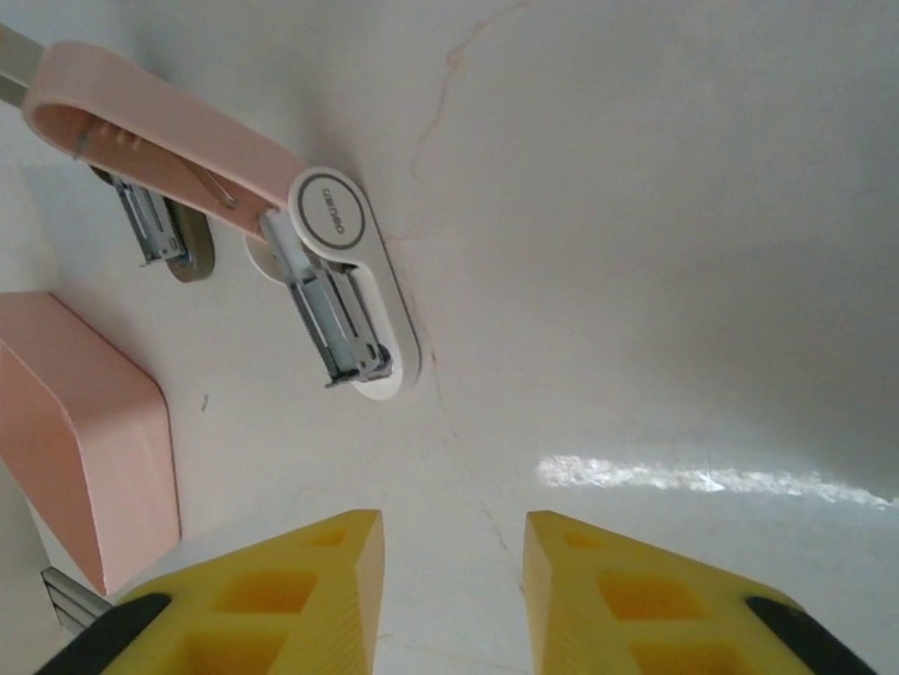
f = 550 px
- How far is the stapler seen at 304,218 from the end effector fingertips?
- 86 millimeters.
